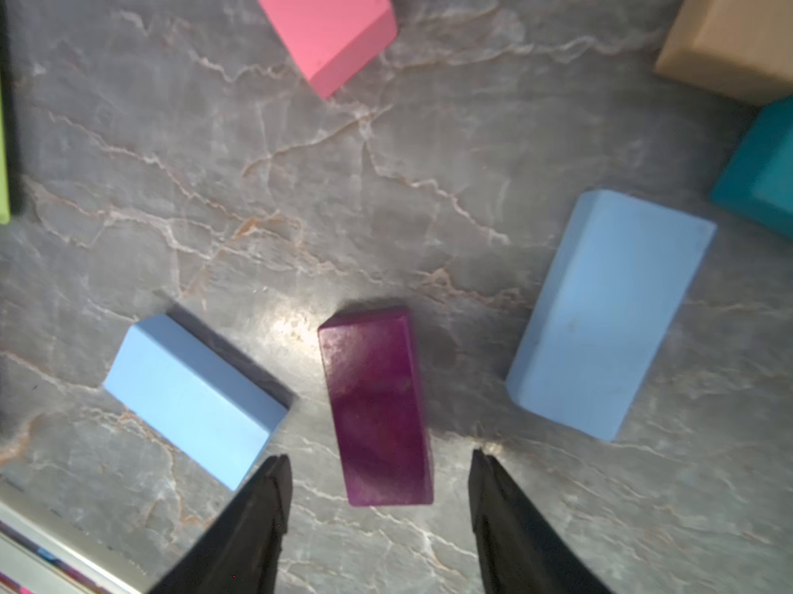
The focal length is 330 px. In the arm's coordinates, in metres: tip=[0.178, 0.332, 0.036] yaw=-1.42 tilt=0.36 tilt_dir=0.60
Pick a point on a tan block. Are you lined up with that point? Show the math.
Tan block: at (752, 50)
Where the gripper would land: (383, 452)
Gap right in the image: about 0.086 m
Gap up in the image: about 0.105 m
Image right, in the arm's axes = (cos(yaw), sin(yaw)) = (cos(-1.42), sin(-1.42)) = (0.150, -0.989)
Image up, in the arm's axes = (-sin(yaw), cos(yaw)) = (0.989, 0.150)
Move = gap right * image right + gap up * image up = 0.086 * (0.150, -0.989) + 0.105 * (0.989, 0.150) = (0.117, -0.069) m
Goal = tip + move = (0.178, 0.332) + (0.117, -0.069) = (0.295, 0.263) m
Distance to move = sqrt(0.117^2 + (-0.069)^2) = 0.136 m
Lined up (within 0.02 m)? 0.136 >= 0.02, so no
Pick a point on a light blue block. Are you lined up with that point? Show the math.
Light blue block: at (633, 246)
Where the gripper would land: (383, 452)
Gap right in the image: about 0.065 m
Gap up in the image: about 0.063 m
Image right, in the arm's axes = (cos(yaw), sin(yaw)) = (cos(-1.42), sin(-1.42)) = (0.150, -0.989)
Image up, in the arm's axes = (-sin(yaw), cos(yaw)) = (0.989, 0.150)
Move = gap right * image right + gap up * image up = 0.065 * (0.150, -0.989) + 0.063 * (0.989, 0.150) = (0.072, -0.055) m
Goal = tip + move = (0.178, 0.332) + (0.072, -0.055) = (0.250, 0.277) m
Distance to move = sqrt(0.072^2 + (-0.055)^2) = 0.091 m
Lined up (within 0.02 m)? 0.091 >= 0.02, so no
